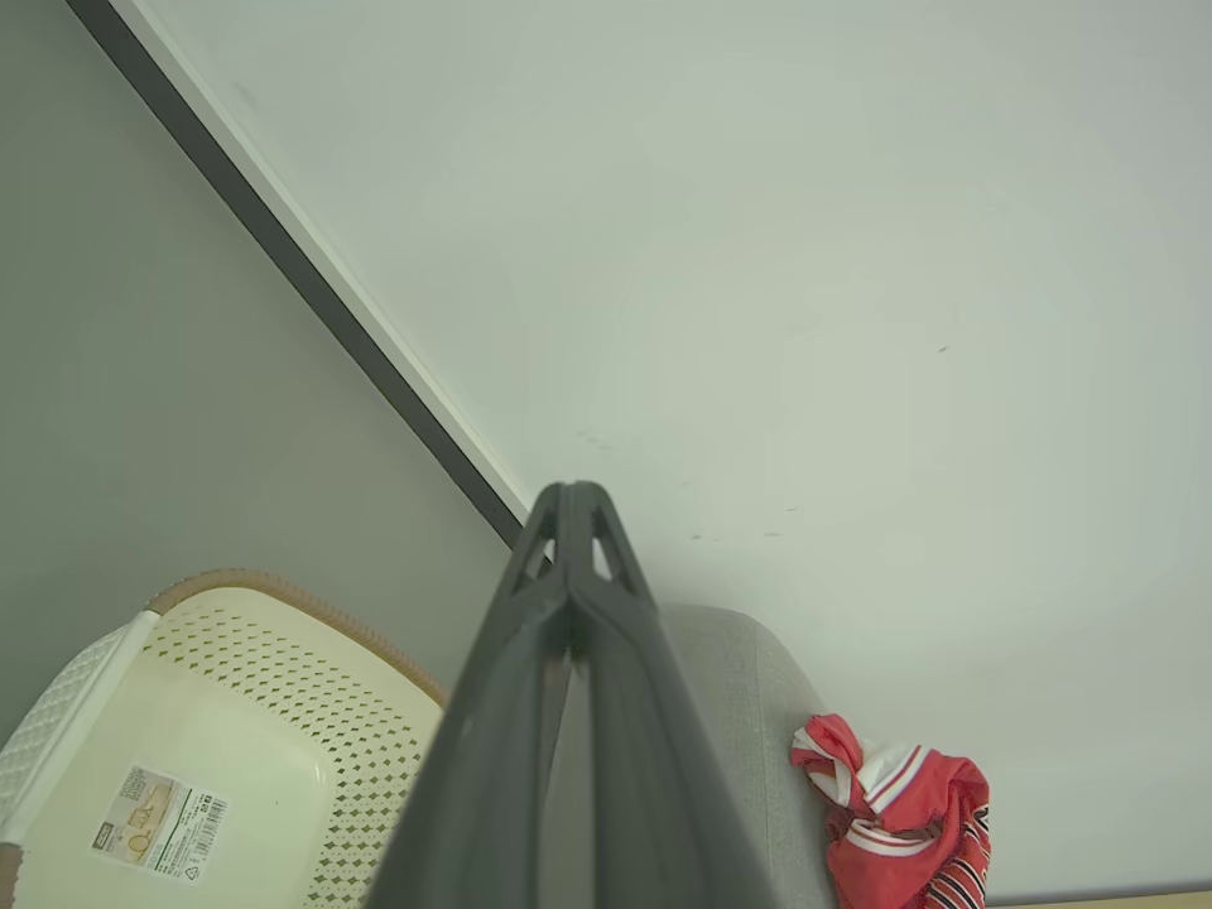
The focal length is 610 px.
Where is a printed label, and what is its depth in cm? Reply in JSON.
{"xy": [166, 816], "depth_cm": 44.3}
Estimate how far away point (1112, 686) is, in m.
0.858
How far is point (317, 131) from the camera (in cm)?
55.8
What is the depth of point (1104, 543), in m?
0.713
